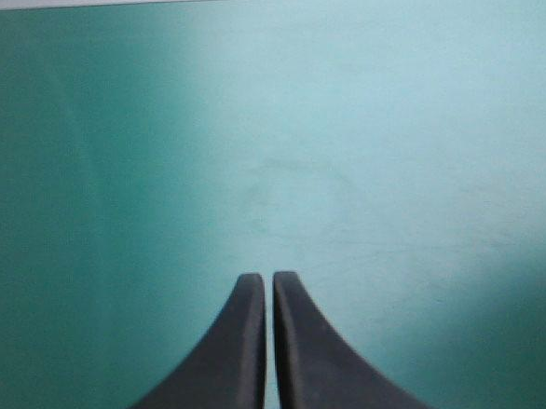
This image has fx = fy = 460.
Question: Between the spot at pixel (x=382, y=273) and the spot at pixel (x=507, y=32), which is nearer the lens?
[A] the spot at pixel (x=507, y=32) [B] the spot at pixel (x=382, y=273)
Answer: B

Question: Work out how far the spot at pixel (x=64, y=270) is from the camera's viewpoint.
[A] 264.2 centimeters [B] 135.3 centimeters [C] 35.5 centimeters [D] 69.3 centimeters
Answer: C

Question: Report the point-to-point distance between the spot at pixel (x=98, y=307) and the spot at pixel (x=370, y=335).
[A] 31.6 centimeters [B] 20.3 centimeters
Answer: B

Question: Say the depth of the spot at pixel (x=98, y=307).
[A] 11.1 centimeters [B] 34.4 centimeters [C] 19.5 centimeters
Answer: B

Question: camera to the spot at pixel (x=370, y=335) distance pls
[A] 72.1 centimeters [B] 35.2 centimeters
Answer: B

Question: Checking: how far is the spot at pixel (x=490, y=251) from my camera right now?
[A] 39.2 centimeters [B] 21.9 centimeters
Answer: A

